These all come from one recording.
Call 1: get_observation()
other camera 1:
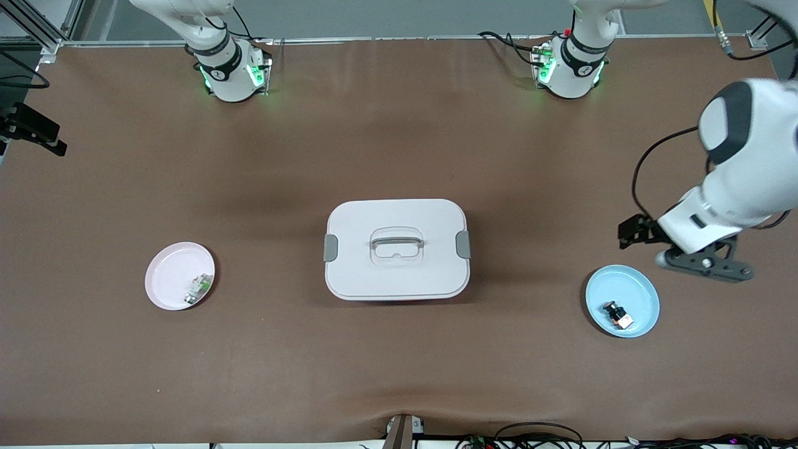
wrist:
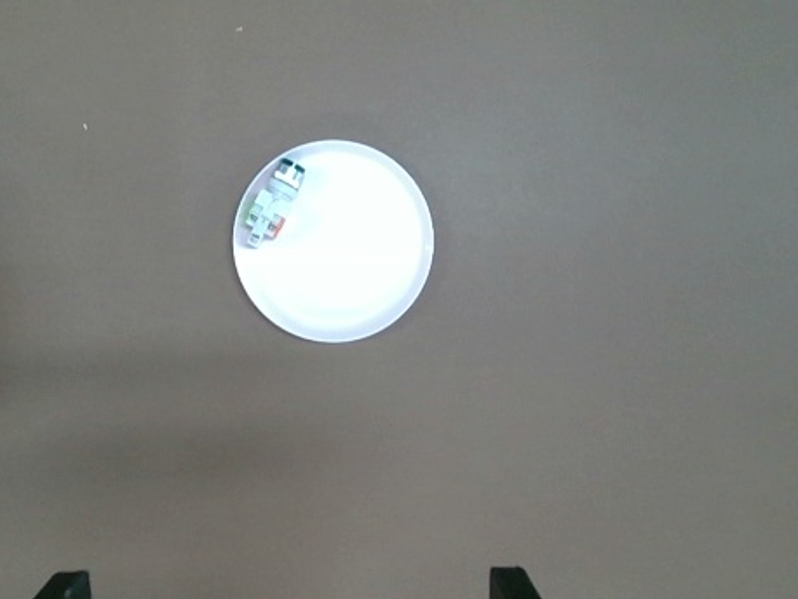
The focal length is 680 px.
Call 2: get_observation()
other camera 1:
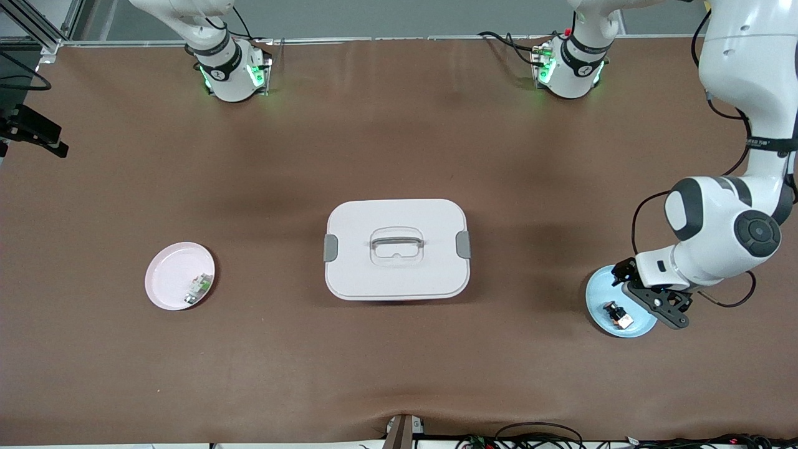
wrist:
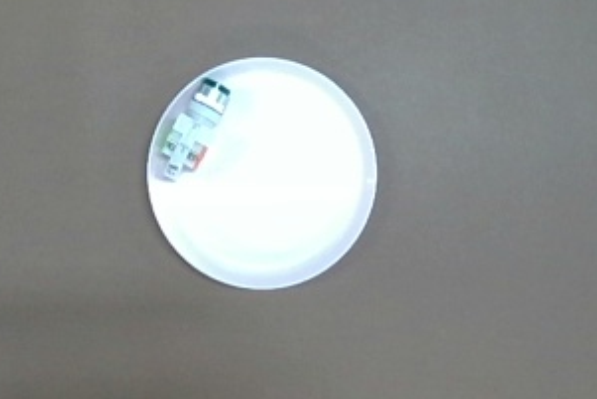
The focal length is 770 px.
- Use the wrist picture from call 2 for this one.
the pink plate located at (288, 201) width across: 18.4 cm
